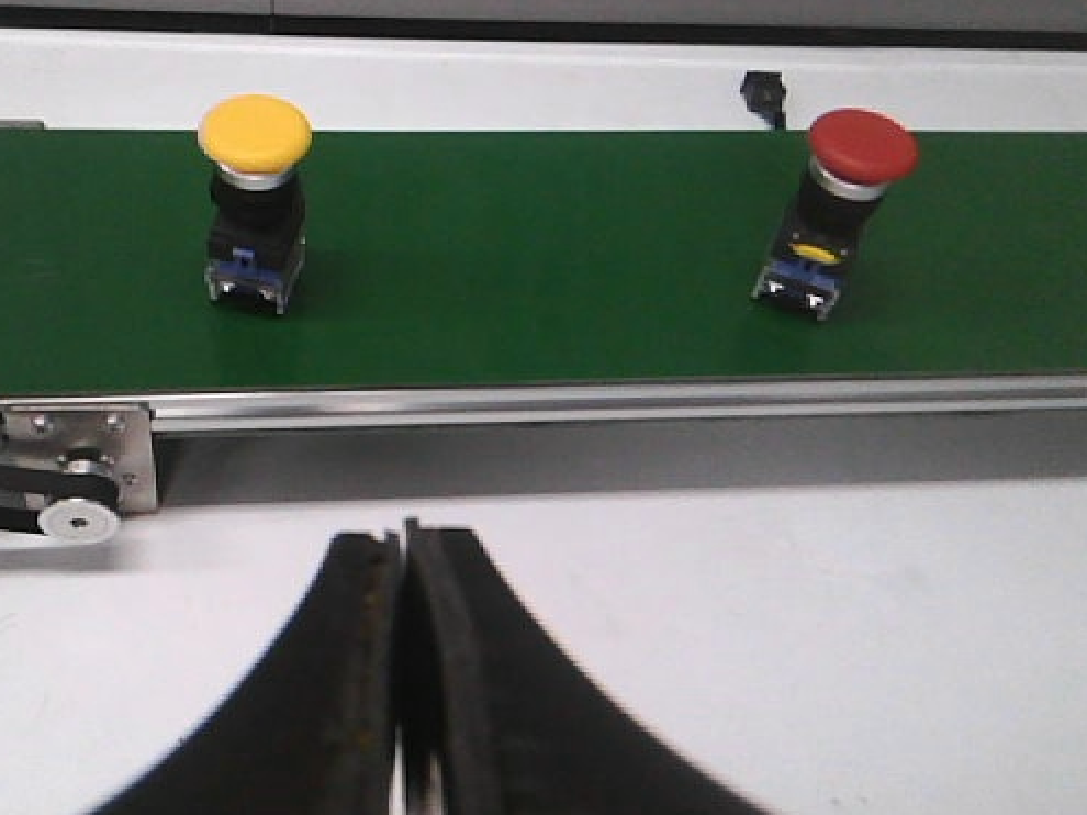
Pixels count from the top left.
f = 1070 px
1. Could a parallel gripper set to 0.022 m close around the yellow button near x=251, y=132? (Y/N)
N.
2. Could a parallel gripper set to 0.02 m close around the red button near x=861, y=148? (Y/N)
N.
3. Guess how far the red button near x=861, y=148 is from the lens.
0.38 m.
